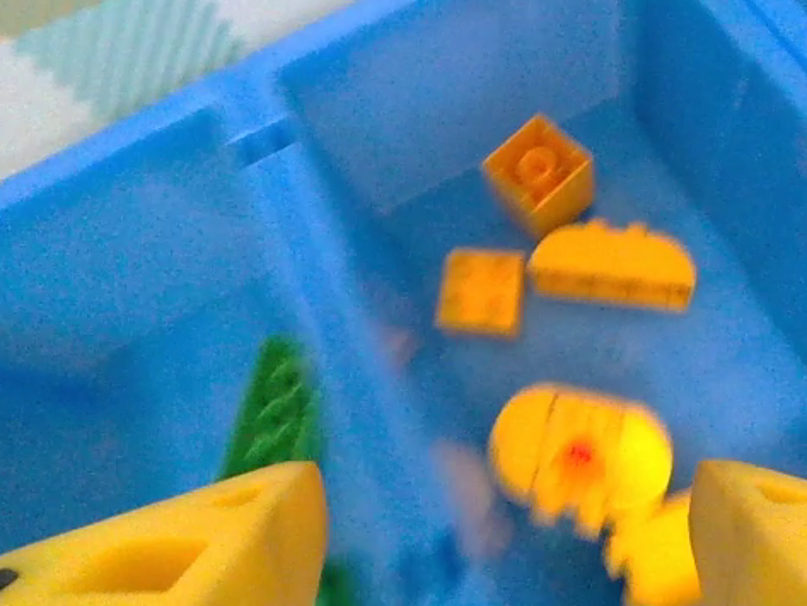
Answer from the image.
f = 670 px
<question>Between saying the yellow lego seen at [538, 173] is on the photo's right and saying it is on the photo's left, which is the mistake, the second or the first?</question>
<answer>The second.</answer>
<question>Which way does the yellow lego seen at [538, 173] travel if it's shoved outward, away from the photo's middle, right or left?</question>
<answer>Right.</answer>
